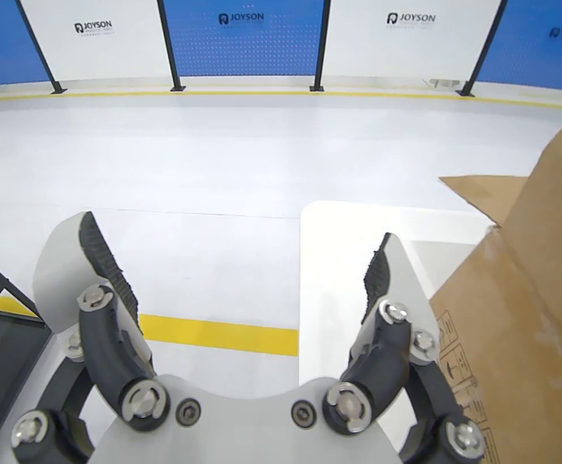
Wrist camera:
Query: What's the distance from my viewpoint to pixel (405, 172)? Answer in cm. Number only.
Result: 186
Query: I'd like to know the distance between pixel (405, 172) and pixel (513, 283). Answer in cm. Number only.
Result: 178
Query: Estimate how far from the lens pixel (36, 8) is. Answer in cm. Number only.
Result: 215
Query: i need the depth for pixel (393, 13)
Answer in cm. Number only.
Result: 236
Query: How far does the camera sit from pixel (10, 143)? Answer in cm. Number only.
Result: 188
Query: From where the camera is, is pixel (513, 283) the more distant one compared to pixel (435, 164)?
Result: No
